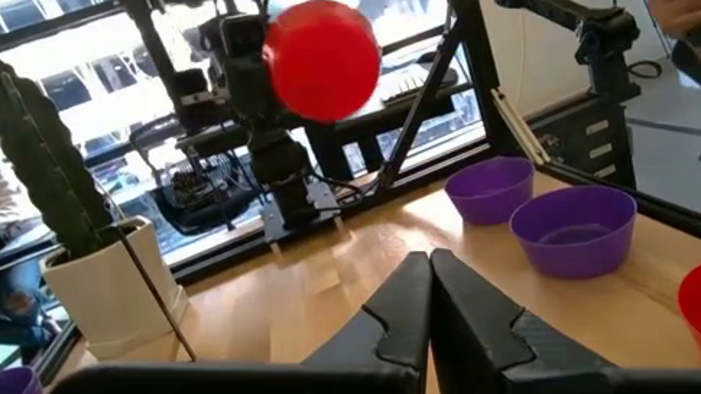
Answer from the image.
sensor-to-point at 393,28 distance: 11.0 feet
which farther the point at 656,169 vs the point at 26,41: the point at 26,41
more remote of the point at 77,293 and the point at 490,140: the point at 490,140
